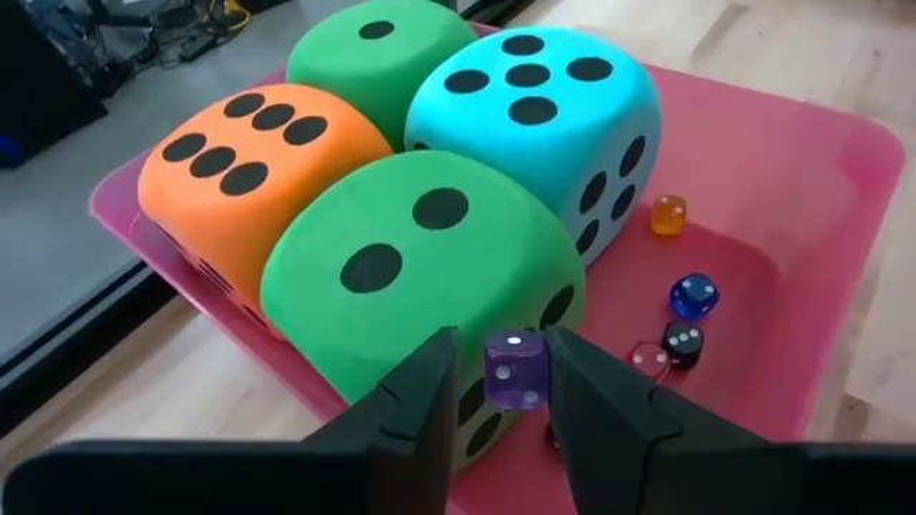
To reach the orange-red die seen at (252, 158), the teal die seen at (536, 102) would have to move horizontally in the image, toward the left.
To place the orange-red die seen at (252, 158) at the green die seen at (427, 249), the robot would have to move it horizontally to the right in the image.
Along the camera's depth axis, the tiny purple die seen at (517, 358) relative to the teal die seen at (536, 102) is closer.
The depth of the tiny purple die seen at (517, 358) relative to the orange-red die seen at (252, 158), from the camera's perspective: closer.
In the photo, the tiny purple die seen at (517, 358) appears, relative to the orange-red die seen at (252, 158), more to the right.
